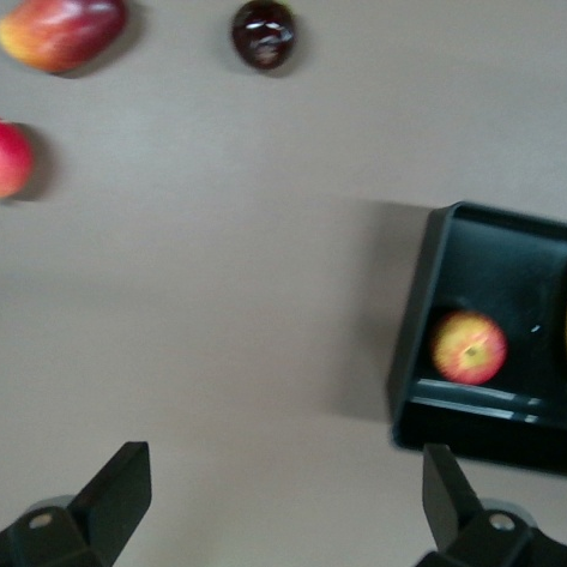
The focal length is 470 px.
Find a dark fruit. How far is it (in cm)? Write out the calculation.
Location: (261, 24)
Endpoints: (231, 35), (295, 35)
Apparent size = 295 - 231 = 64 px
Physical size ~ 5.8 cm
Distance = focal length * physical size / apparent size = 470 * 5.8 / 64 = 42.6 cm
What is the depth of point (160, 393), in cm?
54.5
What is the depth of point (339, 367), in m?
0.54
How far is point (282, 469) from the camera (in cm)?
56.7
